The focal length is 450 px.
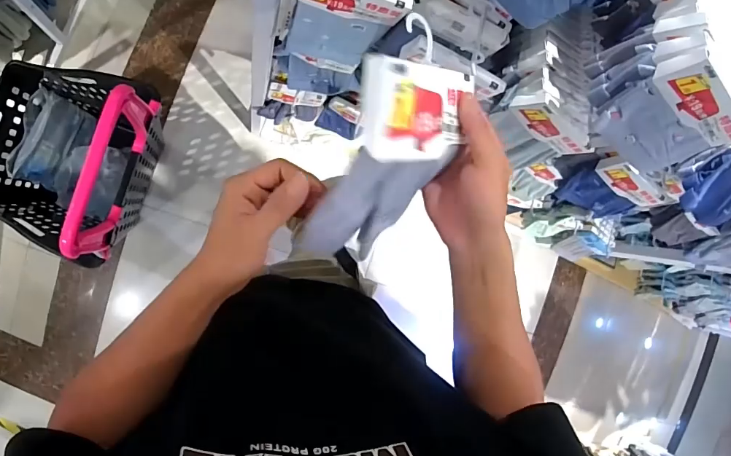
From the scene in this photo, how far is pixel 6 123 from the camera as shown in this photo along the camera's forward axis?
0.869 m

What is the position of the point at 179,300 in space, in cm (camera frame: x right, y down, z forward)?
(-14.9, 5.8, 33.5)

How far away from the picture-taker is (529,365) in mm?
410

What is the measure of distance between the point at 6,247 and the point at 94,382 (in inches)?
57.86

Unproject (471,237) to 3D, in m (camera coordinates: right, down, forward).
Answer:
(0.091, 0.007, 0.372)

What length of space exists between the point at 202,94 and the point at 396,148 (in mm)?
1376

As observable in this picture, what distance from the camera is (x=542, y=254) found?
1.944m

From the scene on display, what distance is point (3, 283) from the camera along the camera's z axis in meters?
1.281

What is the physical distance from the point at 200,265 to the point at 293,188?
99 millimetres

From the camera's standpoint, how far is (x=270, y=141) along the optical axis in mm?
1466

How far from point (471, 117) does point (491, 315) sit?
17.7 cm

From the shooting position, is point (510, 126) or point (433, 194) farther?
point (510, 126)

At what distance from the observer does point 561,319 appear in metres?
2.079

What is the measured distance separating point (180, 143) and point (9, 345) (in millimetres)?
1100

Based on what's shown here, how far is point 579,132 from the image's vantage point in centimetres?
55.7

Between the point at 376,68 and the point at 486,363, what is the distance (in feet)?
0.927

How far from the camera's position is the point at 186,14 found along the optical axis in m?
1.443

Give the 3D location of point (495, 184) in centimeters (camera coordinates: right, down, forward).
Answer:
(10.4, -3.5, 34.6)

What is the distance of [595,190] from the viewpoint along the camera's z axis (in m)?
0.686
